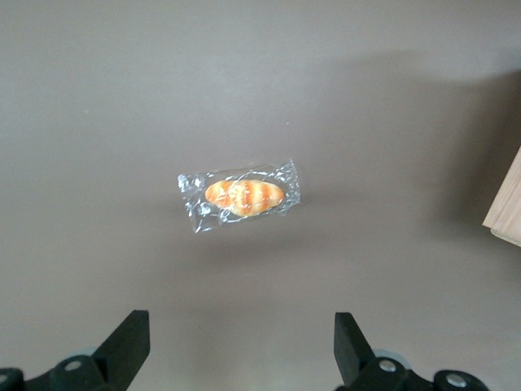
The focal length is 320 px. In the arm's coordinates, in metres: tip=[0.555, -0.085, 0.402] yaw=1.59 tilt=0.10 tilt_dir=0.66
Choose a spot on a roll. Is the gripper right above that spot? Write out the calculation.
Roll: at (242, 196)
Going straight down, the gripper lands at: (241, 176)
Gap right in the image ≈ 0.002 m
Gap up in the image ≈ -0.031 m
Image right, in the arm's axes = (cos(yaw), sin(yaw)) = (cos(1.59), sin(1.59)) = (-0.019, 1.000)
Image up, in the arm's axes = (-sin(yaw), cos(yaw)) = (-1.000, -0.019)
Move = gap right · image right + gap up · image up = 0.002 · (-0.019, 1.000) + (-0.031) · (-1.000, -0.019) = (0.031, 0.003) m
Goal = tip + move = (0.555, -0.085) + (0.031, 0.003) = (0.586, -0.082) m
Length of the move = √(0.031² + 0.003²) = 0.031 m
Lined up (within 0.02 m)? 0.031 ≥ 0.02, so no
